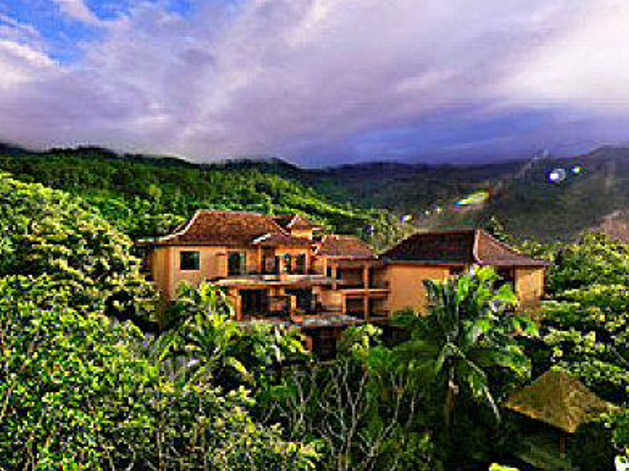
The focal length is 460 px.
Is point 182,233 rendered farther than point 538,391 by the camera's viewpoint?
Yes

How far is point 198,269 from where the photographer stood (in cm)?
2300

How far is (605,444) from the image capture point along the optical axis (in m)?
12.1

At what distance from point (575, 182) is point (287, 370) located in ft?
177

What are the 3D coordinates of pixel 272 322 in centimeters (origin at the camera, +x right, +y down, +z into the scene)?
(-209, 425, 2220)

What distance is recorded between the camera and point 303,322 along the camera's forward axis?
23.4m

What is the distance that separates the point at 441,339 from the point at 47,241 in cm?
1473

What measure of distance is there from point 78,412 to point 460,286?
38.5ft

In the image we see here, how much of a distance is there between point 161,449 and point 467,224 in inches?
1852

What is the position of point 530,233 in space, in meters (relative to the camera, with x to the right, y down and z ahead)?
(18.87, -0.01, 42.06)

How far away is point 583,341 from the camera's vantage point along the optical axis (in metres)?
15.4

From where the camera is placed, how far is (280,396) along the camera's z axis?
12.4m

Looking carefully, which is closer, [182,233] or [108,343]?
[108,343]

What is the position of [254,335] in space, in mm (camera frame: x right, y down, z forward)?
(-2096, 3469, 15778)

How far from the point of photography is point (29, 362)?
202 inches

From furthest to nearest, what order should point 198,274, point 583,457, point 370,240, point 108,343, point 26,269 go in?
point 370,240
point 198,274
point 26,269
point 583,457
point 108,343

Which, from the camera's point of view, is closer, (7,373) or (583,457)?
(7,373)

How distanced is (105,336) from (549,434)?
14.6 metres

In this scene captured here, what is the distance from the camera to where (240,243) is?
930 inches

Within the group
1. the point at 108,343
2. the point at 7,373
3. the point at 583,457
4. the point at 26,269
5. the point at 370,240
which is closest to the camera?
the point at 7,373

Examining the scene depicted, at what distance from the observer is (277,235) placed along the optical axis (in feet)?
79.4

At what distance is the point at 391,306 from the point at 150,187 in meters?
28.5

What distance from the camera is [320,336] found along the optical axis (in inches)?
960
